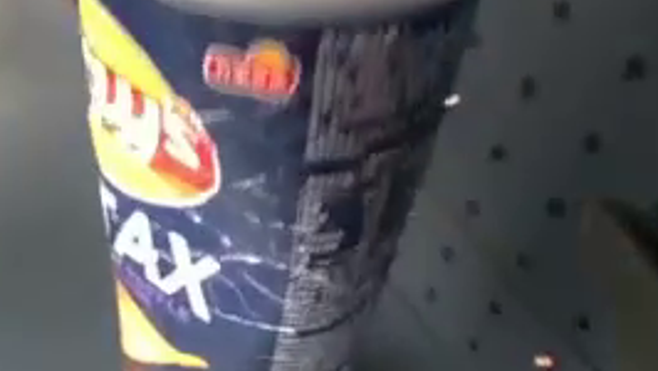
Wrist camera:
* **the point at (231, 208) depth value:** 0.146m
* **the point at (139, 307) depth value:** 0.182m
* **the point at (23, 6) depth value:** 0.429m
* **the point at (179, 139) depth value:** 0.135m
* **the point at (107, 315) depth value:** 0.313m
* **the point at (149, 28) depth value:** 0.120m
